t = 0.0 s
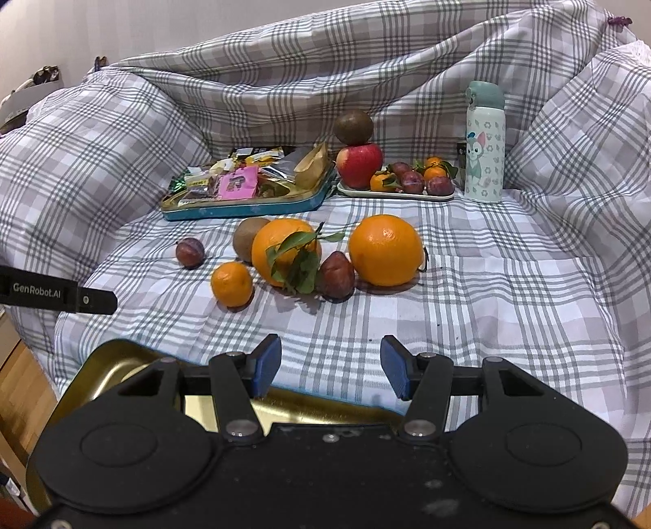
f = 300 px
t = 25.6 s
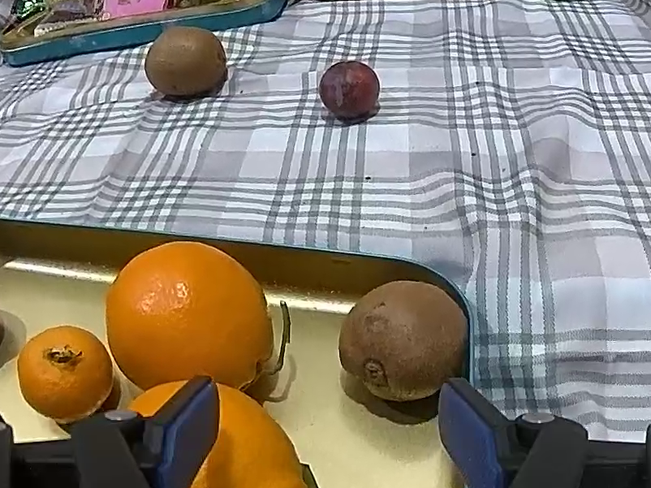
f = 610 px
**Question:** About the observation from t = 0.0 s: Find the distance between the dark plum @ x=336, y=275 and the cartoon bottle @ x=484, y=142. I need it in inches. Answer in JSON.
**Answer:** {"estimate_in": 12.4}

